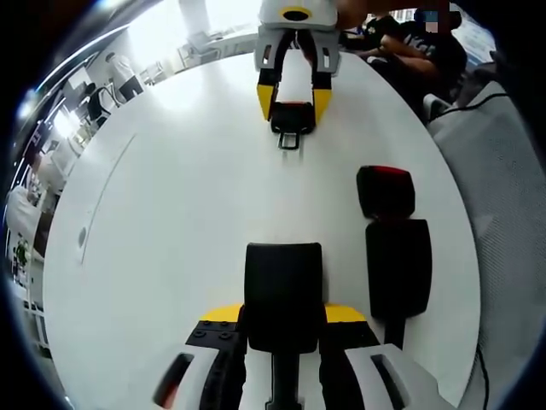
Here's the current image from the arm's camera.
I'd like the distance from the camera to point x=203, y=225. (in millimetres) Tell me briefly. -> 163 mm.
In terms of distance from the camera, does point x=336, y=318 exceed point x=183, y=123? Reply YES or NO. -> NO
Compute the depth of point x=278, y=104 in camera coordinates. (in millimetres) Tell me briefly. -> Looks like 193 mm.
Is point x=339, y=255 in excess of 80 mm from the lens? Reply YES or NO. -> YES
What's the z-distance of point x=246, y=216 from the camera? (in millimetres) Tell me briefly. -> Looks like 164 mm.
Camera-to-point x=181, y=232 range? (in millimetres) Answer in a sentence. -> The camera is 161 mm from point x=181, y=232.
